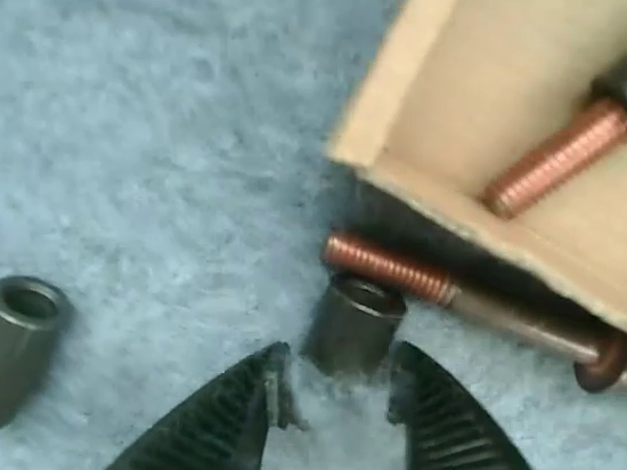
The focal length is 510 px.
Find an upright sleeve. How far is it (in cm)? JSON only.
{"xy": [356, 321], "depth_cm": 10.8}
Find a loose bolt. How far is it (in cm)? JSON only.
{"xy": [498, 315], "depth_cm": 11.0}
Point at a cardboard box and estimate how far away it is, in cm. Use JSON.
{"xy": [453, 70], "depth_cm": 10.1}
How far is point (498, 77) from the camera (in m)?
0.101
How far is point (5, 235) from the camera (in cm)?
11.8
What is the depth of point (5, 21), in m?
0.103
